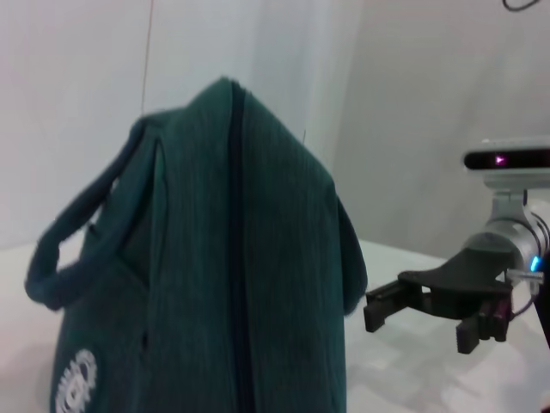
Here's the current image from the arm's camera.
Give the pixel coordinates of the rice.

I can't see the rice here.

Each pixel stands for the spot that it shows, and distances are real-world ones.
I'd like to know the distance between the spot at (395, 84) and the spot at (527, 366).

1.12 metres

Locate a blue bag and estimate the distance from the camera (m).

(215, 275), 0.24 metres

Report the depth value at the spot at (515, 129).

1.45 metres

